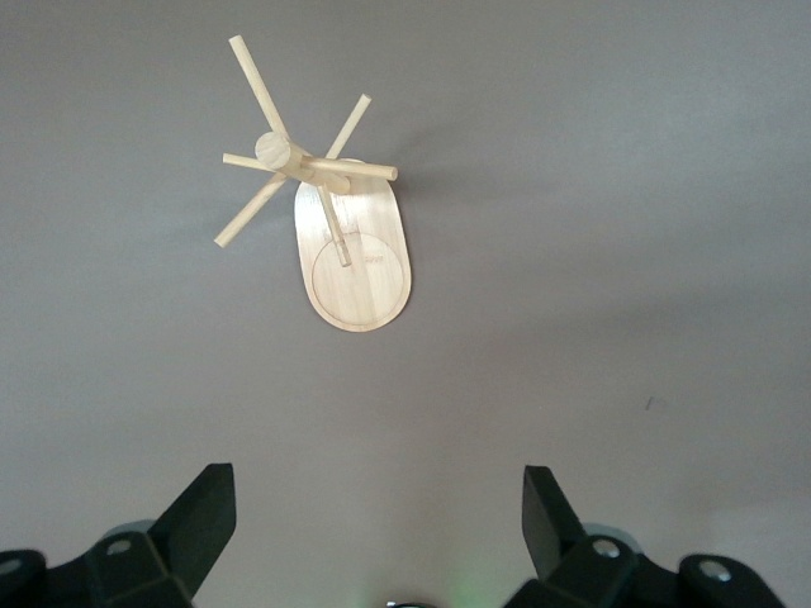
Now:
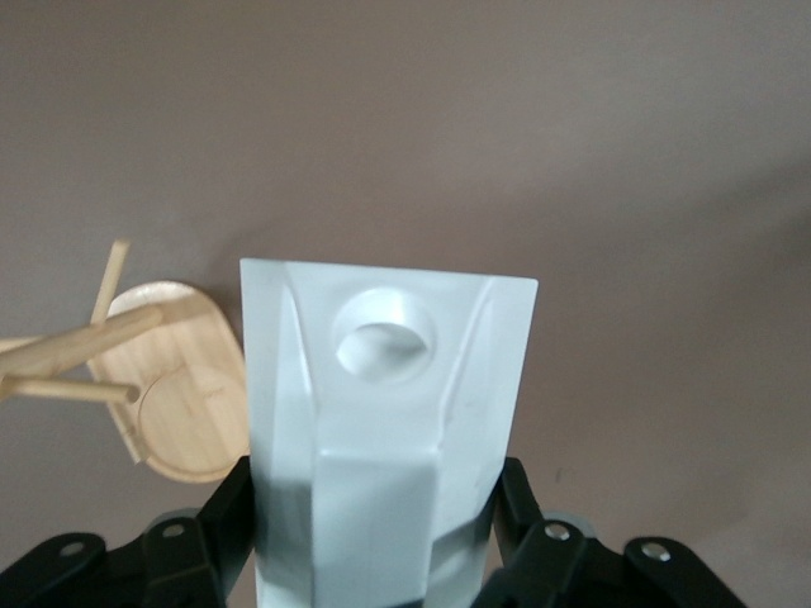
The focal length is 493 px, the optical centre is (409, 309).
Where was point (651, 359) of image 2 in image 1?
[763, 314]
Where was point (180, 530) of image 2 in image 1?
on the gripper
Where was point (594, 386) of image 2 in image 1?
[701, 328]
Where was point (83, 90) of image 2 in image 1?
out of view
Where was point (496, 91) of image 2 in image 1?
[666, 40]
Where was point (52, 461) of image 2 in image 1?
[242, 289]
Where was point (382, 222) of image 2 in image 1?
[540, 141]
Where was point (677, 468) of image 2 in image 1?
[767, 424]
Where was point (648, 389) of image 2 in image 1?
[753, 342]
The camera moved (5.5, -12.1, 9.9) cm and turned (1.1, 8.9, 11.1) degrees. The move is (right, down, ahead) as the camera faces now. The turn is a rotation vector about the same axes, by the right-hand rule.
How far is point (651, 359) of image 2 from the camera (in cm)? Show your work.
Match in image 1: (763, 314)
Lens distortion: small
Corrected for the turn = (763, 314) rotated by (-1.1, -8.9, -11.1) degrees = (654, 267)
Shift in y = 267 - 359 = -92 px
Pixels from centre = 267 - 309 = -42 px
Depth = (focal length * move down - pixels from centre * move ahead) / shift = (493 * (-12.1) - (-42) * 9.9) / (-92) = (-5965.3 - (-415.8)) / (-92) = -5549.5 / (-92) = 60.3 cm
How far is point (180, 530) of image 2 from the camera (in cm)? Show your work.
Match in image 1: it moves with the camera, so can't triangulate
Depth ~ 11.0 cm
